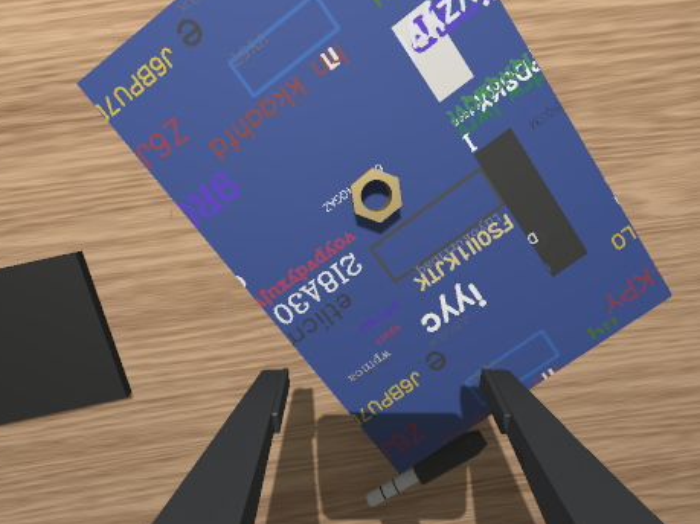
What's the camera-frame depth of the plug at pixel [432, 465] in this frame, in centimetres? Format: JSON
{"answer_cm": 19.3}
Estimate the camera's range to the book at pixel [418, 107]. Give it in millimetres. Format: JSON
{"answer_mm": 155}
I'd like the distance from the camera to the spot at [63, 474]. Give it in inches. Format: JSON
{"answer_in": 7.7}
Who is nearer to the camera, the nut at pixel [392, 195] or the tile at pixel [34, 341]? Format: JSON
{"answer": "nut"}
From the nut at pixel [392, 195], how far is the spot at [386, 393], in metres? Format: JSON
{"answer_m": 0.094}
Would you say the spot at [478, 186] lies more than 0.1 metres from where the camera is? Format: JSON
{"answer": true}
